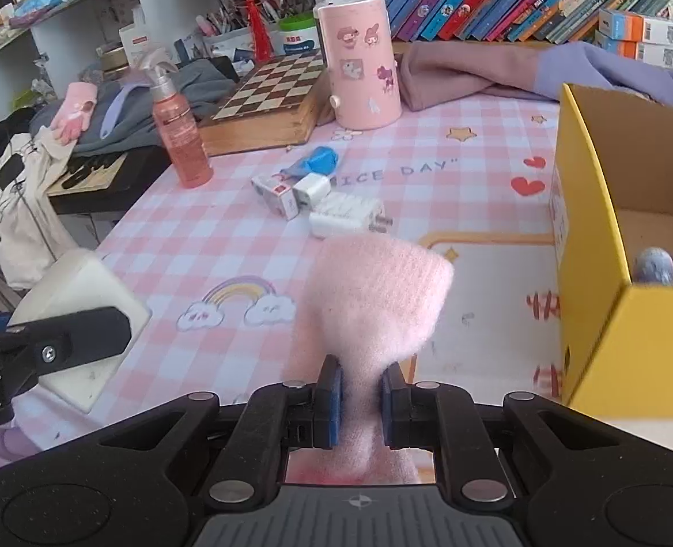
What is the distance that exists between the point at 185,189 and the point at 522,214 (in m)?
0.378

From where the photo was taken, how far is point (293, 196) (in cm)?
39.6

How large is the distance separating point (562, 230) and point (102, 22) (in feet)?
4.179

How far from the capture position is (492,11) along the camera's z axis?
1.854 ft

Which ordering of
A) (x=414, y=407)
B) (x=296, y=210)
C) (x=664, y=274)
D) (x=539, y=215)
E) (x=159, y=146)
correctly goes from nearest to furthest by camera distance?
1. (x=414, y=407)
2. (x=664, y=274)
3. (x=539, y=215)
4. (x=296, y=210)
5. (x=159, y=146)

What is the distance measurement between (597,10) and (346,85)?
441 millimetres

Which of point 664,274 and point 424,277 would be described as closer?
point 424,277

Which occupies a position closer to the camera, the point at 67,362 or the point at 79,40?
the point at 67,362

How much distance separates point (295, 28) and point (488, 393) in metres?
0.685

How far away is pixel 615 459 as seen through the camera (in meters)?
0.057

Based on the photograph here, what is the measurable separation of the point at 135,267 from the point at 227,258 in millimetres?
106

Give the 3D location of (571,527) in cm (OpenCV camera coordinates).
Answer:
(3.1, 3.5, 4.4)

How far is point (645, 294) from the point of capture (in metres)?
0.136

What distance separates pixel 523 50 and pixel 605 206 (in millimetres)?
441

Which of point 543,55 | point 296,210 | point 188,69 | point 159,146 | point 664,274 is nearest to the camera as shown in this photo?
point 664,274

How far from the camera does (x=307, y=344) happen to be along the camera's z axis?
0.151 metres

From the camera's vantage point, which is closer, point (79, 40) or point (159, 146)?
point (159, 146)

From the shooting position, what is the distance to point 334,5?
0.408 m

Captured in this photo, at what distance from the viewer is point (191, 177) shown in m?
0.482

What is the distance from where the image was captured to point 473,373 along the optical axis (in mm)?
256

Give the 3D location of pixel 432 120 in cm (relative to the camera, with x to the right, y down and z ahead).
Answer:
(11.8, -19.0, 50.3)

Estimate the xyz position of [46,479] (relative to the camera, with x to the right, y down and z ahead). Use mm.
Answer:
(-46, 33, 51)

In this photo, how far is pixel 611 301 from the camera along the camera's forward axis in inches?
5.97
